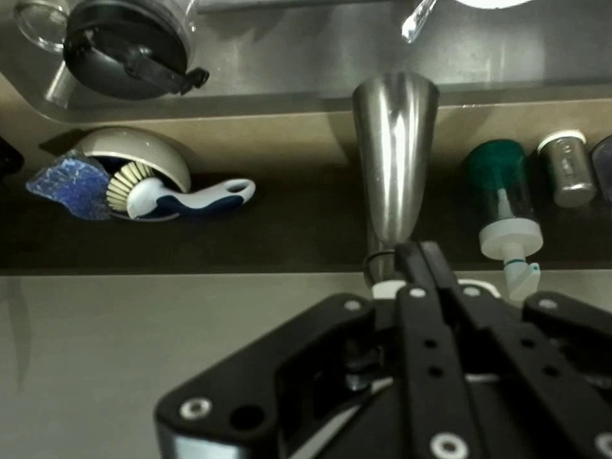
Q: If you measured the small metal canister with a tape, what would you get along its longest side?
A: ~3.1 inches
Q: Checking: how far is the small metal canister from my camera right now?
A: ~18.8 inches
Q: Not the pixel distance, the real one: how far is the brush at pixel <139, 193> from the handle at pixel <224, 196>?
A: ~3.5 inches
